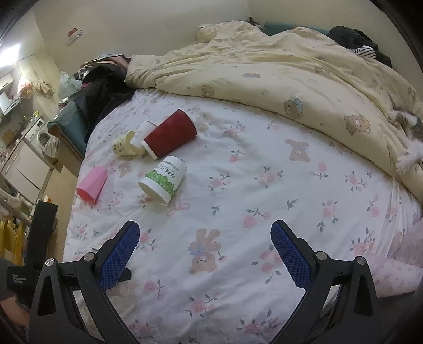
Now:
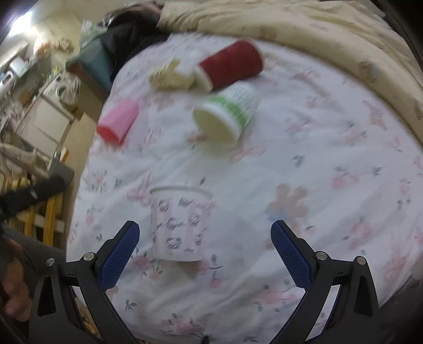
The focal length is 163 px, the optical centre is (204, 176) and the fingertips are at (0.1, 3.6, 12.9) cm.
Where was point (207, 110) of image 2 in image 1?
[144, 183]
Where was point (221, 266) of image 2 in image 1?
[163, 286]
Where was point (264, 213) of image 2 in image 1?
[188, 250]
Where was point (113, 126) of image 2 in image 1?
[88, 189]
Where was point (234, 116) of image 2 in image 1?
[163, 185]
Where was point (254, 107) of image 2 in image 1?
[181, 174]
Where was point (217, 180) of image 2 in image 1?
[158, 230]
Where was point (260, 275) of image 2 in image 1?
[188, 291]
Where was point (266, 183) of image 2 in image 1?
[190, 229]
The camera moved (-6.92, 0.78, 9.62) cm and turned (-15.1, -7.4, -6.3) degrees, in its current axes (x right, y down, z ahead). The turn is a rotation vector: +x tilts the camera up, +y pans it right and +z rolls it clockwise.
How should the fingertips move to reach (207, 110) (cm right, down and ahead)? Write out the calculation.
In image 1: (144, 183)
Lens distortion: too large to triangulate
Depth ≈ 18.0 cm
Right of the camera ≈ 0.3 cm
Down from the camera ≈ -7.6 cm
Offset = (right, down, depth) - fingertips = (0.3, -7.6, 18.0) - (0.1, 3.6, 12.9) = (0.2, -11.2, 5.1) cm
Between the fingers? no
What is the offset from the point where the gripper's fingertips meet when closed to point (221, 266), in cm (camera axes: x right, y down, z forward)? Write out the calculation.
In image 1: (163, 286)
Lens distortion: too large to triangulate
Depth ≈ 15.9 cm
Right of the camera ≈ 1.8 cm
Down from the camera ≈ 9.9 cm
Offset = (right, down, depth) - fingertips = (1.8, 9.9, 15.9) - (0.1, 3.6, 12.9) = (1.7, 6.3, 3.0) cm
Between the fingers? no
